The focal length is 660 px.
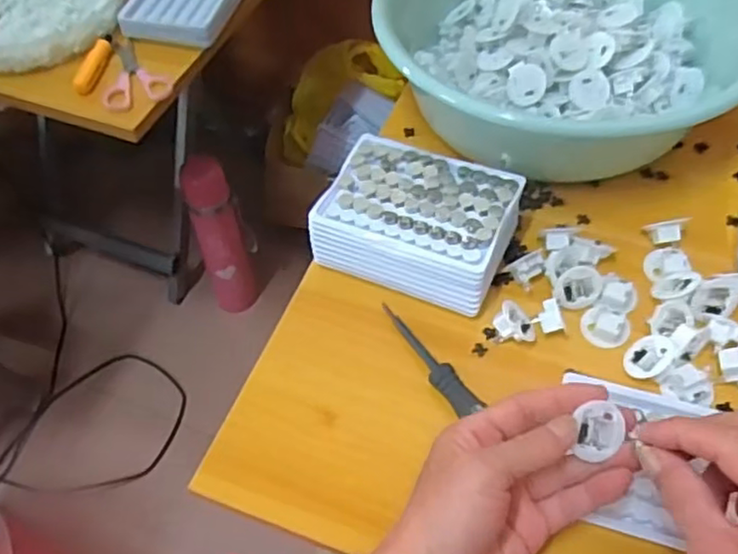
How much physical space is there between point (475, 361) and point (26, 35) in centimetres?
50.3

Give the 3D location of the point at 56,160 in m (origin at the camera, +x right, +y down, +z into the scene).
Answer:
(-0.470, -0.170, 0.994)

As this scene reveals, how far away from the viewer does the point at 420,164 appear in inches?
19.06

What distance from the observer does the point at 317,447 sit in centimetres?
41.1

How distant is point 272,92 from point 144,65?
0.52 metres

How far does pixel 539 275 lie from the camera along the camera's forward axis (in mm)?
483

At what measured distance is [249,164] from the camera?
112.6 cm

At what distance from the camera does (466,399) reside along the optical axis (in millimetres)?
415

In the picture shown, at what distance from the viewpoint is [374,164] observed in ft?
1.60

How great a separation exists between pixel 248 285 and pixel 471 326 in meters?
0.56

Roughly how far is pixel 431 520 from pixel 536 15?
0.45m

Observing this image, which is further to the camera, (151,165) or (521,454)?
(151,165)

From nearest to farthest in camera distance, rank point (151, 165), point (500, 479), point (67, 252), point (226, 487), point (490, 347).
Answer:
point (500, 479), point (226, 487), point (490, 347), point (151, 165), point (67, 252)

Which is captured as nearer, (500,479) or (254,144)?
(500,479)

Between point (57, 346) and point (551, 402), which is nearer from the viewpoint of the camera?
point (551, 402)

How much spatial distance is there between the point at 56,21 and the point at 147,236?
40.3cm

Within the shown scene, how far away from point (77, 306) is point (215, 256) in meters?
0.28

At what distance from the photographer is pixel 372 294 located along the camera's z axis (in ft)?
1.57

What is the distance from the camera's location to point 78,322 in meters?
1.01

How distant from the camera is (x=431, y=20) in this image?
2.002 ft

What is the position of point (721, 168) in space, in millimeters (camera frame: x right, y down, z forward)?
(281, -84, 547)

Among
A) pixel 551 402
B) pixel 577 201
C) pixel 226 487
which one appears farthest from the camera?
pixel 577 201

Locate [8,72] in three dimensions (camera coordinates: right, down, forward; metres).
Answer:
(-0.330, -0.183, 0.613)
